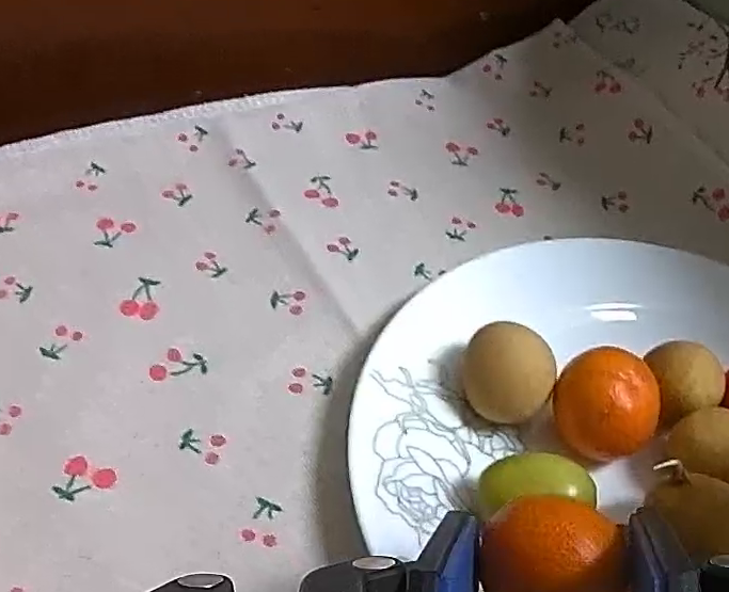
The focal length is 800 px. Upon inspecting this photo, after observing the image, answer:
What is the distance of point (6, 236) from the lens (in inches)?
10.37

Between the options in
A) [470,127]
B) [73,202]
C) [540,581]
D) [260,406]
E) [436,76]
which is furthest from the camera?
[436,76]

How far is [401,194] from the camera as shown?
1.016ft

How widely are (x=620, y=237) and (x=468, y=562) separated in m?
0.21

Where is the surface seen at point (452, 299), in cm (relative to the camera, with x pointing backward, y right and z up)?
(-25.5, 2.8, -0.1)

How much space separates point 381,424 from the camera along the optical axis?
214 millimetres

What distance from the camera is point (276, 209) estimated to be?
29.0cm

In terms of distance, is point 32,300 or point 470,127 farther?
point 470,127

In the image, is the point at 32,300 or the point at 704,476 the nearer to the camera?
the point at 704,476

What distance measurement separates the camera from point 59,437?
0.21 meters

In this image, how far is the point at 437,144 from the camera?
34.0cm

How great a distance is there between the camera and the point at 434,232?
298 millimetres

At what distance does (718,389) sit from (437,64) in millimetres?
230

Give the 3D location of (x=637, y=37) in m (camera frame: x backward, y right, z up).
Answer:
(-0.345, 0.123, 0.123)

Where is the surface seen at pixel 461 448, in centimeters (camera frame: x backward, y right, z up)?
(-21.8, 2.6, -4.2)

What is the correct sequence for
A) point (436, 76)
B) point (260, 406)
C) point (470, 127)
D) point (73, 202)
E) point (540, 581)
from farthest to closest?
point (436, 76)
point (470, 127)
point (73, 202)
point (260, 406)
point (540, 581)

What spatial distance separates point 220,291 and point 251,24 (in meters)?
0.14

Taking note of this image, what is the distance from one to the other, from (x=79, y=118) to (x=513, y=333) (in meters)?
0.23

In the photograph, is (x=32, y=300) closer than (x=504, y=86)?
Yes

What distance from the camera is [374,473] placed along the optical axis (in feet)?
0.66

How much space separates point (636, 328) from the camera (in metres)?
0.27

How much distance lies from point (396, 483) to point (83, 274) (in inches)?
5.07

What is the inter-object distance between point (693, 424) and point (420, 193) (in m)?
0.15
